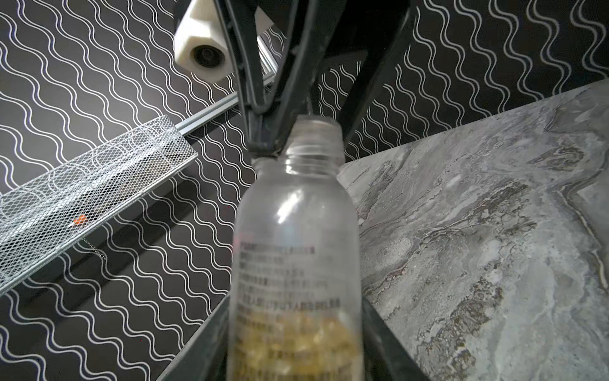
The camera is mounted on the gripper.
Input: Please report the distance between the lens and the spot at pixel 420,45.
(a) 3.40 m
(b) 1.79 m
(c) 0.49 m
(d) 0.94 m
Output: c
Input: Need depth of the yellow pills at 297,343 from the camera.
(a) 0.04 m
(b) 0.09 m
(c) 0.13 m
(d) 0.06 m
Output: d
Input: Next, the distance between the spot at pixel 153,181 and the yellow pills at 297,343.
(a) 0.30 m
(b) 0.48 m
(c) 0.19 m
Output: b
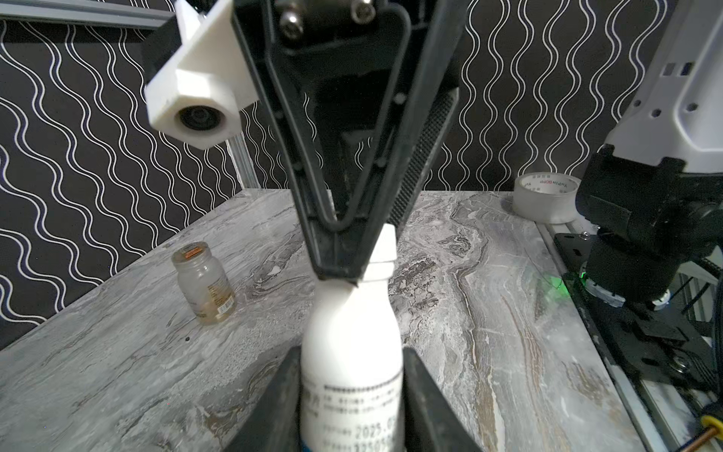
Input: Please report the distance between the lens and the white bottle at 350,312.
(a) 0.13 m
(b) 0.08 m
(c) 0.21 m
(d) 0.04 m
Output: b
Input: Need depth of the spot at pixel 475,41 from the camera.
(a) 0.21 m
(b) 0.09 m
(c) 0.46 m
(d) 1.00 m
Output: c
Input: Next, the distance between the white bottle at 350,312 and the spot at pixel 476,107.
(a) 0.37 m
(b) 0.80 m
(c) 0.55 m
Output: c
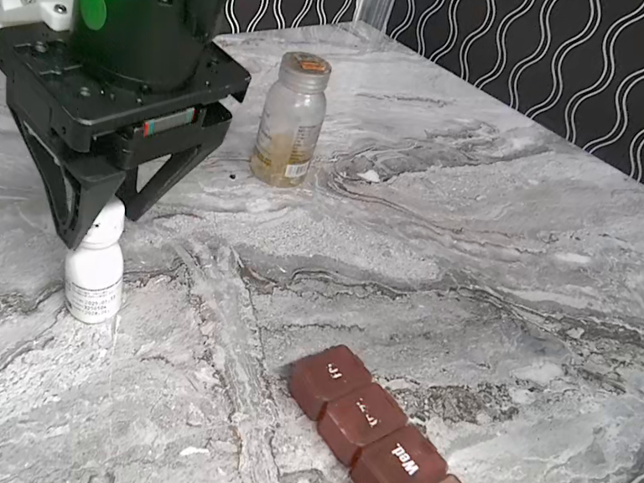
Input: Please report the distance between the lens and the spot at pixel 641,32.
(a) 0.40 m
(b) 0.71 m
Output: b
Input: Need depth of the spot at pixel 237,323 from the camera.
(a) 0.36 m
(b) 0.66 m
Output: a
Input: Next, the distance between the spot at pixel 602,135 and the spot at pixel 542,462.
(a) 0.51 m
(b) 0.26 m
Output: a
